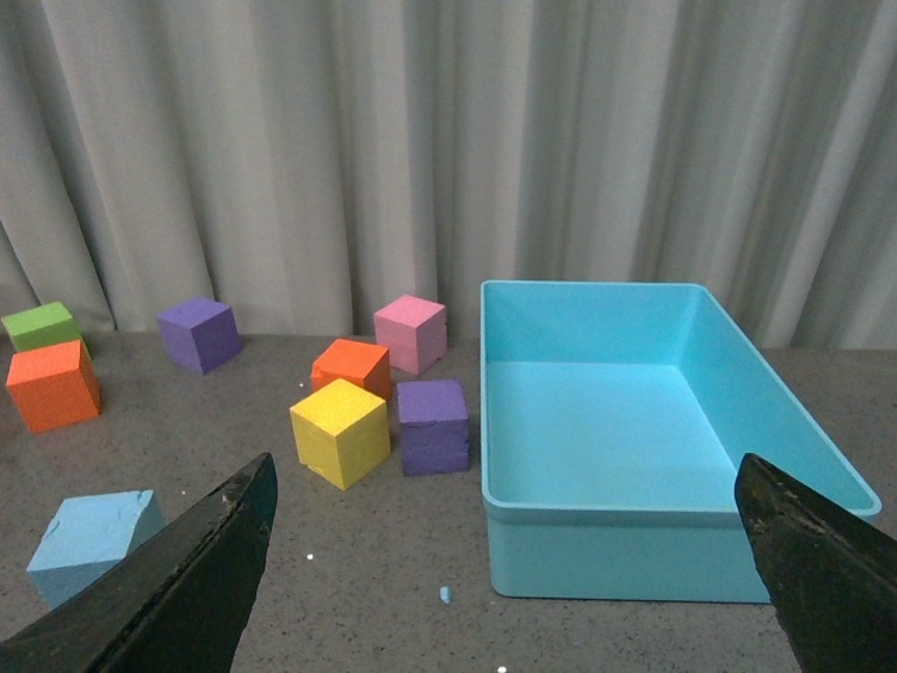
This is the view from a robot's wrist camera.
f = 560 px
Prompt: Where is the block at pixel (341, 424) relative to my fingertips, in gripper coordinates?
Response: Left by 9.7 cm, down by 21.5 cm, forward by 28.4 cm.

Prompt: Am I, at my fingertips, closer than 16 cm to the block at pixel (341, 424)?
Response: No.

